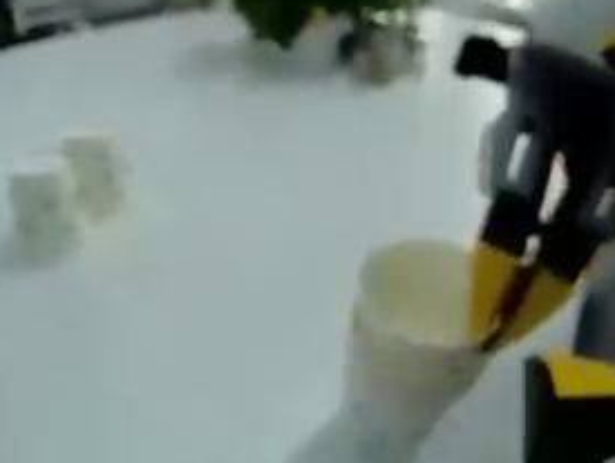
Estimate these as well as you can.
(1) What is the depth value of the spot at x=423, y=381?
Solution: 20.2 cm
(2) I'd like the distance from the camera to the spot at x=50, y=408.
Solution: 25.5 cm
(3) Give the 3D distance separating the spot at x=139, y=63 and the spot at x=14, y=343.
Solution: 70.7 cm
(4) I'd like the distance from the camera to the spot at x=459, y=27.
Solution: 156.5 cm
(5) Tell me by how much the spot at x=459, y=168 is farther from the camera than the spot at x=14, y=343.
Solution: 30.2 cm
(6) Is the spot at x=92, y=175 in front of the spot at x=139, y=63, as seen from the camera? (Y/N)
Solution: Y
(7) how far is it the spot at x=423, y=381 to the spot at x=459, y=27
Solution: 165.6 cm
